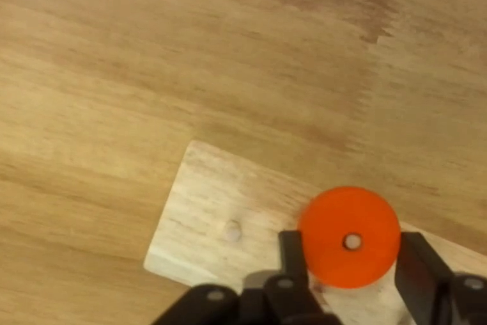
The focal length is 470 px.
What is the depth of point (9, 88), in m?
0.18
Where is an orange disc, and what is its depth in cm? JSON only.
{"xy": [349, 222], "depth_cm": 16.4}
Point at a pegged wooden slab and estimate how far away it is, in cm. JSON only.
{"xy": [235, 201], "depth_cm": 19.1}
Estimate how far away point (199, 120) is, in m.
0.19
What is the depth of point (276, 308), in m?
0.11
